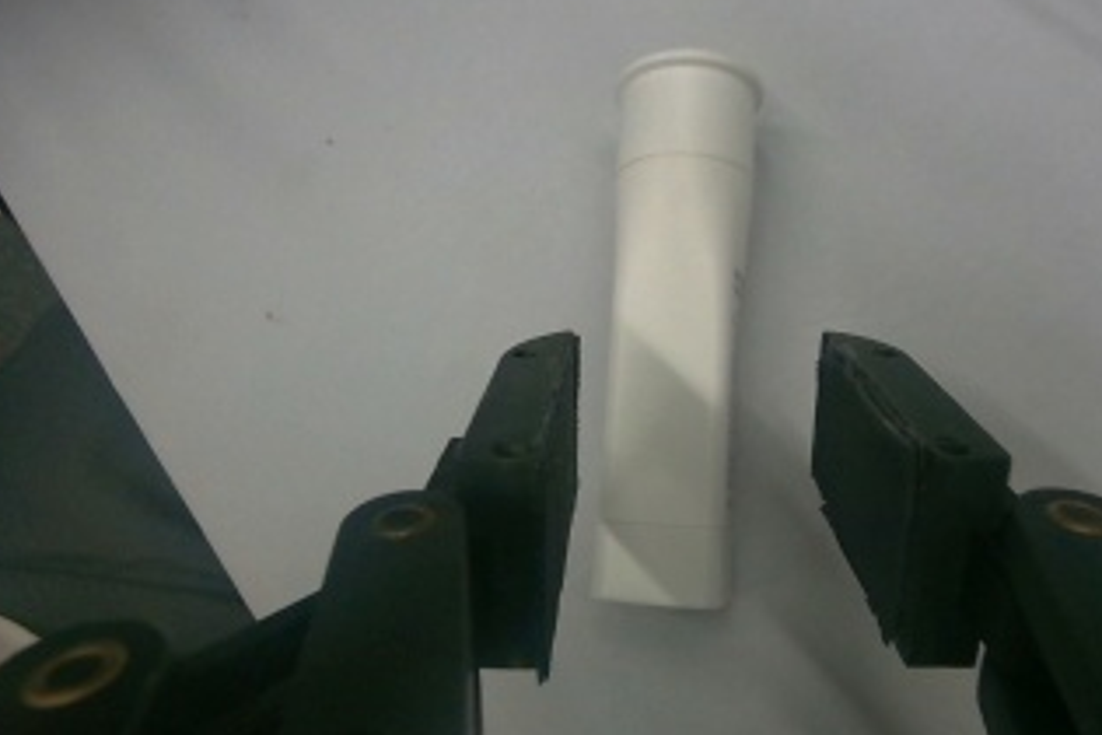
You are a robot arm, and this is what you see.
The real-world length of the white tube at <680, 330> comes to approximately 3.7 inches.
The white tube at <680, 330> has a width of 0.8 inches.
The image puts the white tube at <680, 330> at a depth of 5.0 inches.
